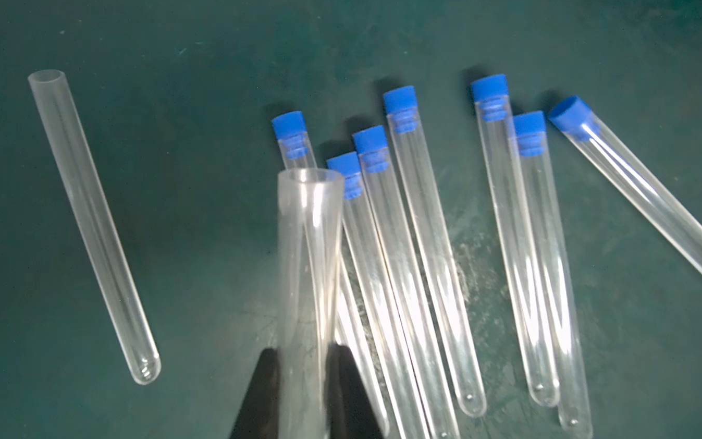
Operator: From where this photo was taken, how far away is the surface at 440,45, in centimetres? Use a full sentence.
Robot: From the viewpoint of this photo, the surface at 440,45 is 17.6 centimetres away.
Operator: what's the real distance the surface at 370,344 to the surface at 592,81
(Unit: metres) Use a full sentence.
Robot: Going straight from the surface at 370,344 to the surface at 592,81 covers 0.170 metres.
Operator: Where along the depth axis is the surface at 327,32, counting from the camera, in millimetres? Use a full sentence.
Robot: Along the camera's viewing axis, the surface at 327,32 is 166 millimetres out.
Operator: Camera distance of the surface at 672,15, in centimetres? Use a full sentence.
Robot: The camera sees the surface at 672,15 at a depth of 19.6 centimetres.
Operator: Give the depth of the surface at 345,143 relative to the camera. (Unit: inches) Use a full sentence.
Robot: Measured from the camera, the surface at 345,143 is 6.9 inches away.
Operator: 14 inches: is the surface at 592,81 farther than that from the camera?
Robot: No
